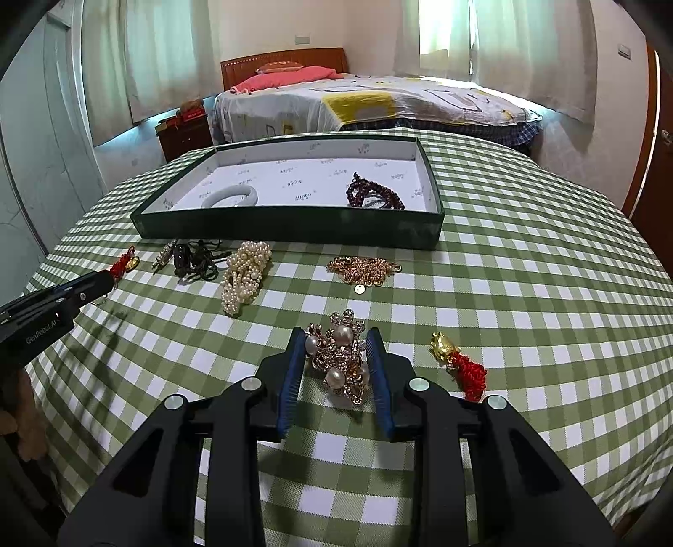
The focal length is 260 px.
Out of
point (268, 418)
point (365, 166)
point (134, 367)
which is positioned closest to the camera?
point (268, 418)

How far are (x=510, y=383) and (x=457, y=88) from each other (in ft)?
5.34

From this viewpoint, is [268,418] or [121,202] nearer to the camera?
[268,418]

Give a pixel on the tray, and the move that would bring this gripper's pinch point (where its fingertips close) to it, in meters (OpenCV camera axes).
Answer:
(294,222), offset (-0.034, -0.075, 0.072)

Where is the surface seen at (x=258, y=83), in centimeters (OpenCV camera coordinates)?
(-63.4, -153.8, 164.3)

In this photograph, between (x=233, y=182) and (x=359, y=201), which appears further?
(x=233, y=182)

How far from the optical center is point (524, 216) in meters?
0.23

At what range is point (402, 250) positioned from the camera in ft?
0.66

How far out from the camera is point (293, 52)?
1920 millimetres

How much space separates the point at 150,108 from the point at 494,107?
2575 mm

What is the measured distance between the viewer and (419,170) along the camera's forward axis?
0.947 feet

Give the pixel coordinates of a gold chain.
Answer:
[364, 269]

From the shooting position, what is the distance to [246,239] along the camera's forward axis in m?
0.23

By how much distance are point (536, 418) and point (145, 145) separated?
2844 millimetres

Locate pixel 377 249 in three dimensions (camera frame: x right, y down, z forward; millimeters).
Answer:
(32, -18, 203)

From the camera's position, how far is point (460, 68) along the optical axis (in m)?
1.23

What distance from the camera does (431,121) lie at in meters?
0.71

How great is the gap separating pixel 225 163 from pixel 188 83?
224.2 centimetres

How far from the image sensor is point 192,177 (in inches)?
13.05
